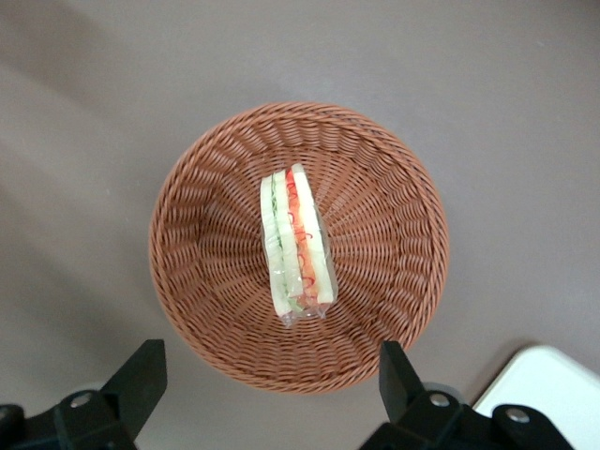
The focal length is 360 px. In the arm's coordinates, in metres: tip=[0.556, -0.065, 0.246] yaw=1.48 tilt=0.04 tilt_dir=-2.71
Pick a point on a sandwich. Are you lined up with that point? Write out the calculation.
Sandwich: pixel (297, 242)
Spot straight below the gripper: (290, 274)
Error right in the picture ≈ 0.006 m
Error up in the picture ≈ 0.024 m
Picture right, in the arm's axes = (cos(yaw), sin(yaw)) = (cos(1.48), sin(1.48)) = (0.091, 0.996)
Picture up, in the arm's axes = (-sin(yaw), cos(yaw)) = (-0.996, 0.091)
Move = error right · picture right + error up · picture up = 0.006 · (0.091, 0.996) + 0.024 · (-0.996, 0.091) = (-0.023, 0.008) m
Target = tip + move = (0.556, -0.065) + (-0.023, 0.008) = (0.533, -0.057) m
Length of the move = √((-0.023)² + 0.008²) = 0.024 m
Lined up (within 0.02 m)? 0.024 ≥ 0.02, so no
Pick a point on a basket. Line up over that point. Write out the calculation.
Basket: pixel (207, 281)
Spot straight below the gripper: (290, 274)
Error right in the picture ≈ -0.098 m
Error up in the picture ≈ -0.035 m
Picture right, in the arm's axes = (cos(yaw), sin(yaw)) = (cos(1.48), sin(1.48)) = (0.091, 0.996)
Picture up, in the arm's axes = (-sin(yaw), cos(yaw)) = (-0.996, 0.091)
Move = error right · picture right + error up · picture up = -0.098 · (0.091, 0.996) + (-0.035) · (-0.996, 0.091) = (0.026, -0.101) m
Target = tip + move = (0.556, -0.065) + (0.026, -0.101) = (0.582, -0.166) m
Length of the move = √(0.026² + (-0.101)²) = 0.104 m
Already lined up (within 0.02 m)? 0.104 ≥ 0.02, so no
